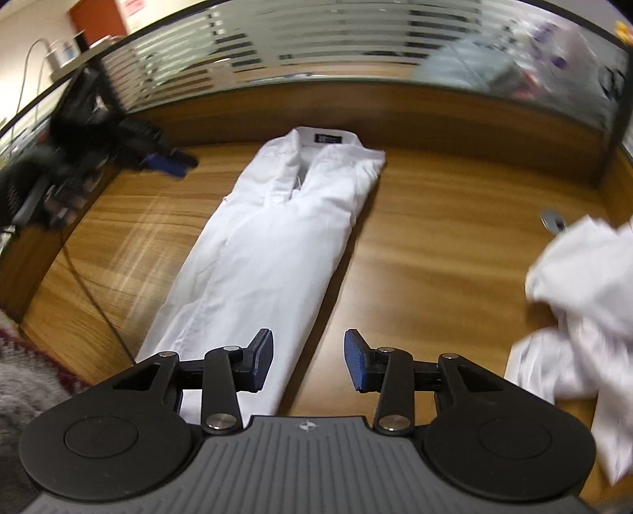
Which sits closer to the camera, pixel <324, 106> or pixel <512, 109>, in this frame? pixel <512, 109>
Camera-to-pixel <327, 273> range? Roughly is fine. roughly 41 centimeters
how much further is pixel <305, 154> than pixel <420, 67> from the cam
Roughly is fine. roughly 20 centimeters
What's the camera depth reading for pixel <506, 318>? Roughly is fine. roughly 34 centimeters
